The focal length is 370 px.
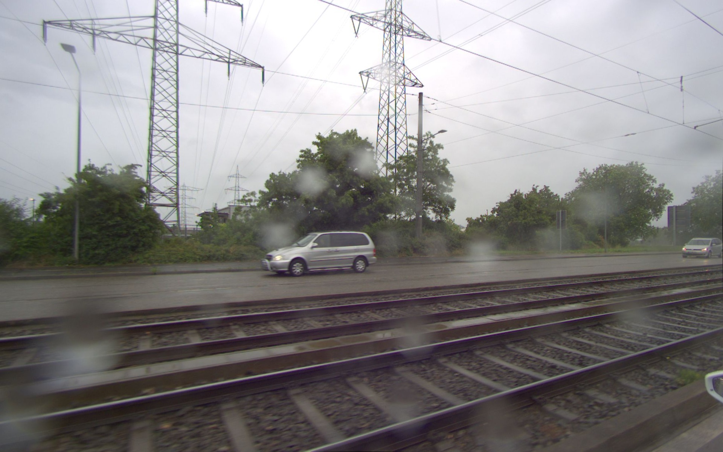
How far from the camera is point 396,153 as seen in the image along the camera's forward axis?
99.8 ft

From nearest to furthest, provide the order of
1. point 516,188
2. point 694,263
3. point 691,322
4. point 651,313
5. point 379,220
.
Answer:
point 691,322
point 651,313
point 694,263
point 379,220
point 516,188

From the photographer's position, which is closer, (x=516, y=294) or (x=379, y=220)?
(x=516, y=294)

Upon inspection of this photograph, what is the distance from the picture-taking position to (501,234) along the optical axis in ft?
109

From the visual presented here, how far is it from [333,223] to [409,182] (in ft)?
27.9

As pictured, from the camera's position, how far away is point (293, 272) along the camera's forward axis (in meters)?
15.0

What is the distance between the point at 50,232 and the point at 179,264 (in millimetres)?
5976

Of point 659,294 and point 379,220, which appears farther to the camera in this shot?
point 379,220

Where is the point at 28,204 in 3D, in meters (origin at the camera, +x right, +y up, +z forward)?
(-15.04, 1.04, 16.59)

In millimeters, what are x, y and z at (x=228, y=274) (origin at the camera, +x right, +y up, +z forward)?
(-5111, -1634, 13899)

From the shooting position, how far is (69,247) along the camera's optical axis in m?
16.9

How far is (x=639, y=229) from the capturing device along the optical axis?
66.2m

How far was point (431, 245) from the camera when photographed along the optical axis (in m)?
27.1

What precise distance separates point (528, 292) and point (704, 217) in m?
80.4

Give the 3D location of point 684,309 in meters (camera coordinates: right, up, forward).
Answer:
(7.01, -1.70, 8.12)

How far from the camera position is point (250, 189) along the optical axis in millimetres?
25467

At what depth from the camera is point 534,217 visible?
113 ft

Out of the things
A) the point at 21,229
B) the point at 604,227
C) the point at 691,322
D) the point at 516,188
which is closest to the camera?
the point at 691,322

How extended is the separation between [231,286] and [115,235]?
10.8m

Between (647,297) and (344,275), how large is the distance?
8918 mm

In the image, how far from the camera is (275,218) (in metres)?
22.0

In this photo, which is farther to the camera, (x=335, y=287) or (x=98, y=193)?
(x=98, y=193)

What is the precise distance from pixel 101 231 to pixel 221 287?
1082cm
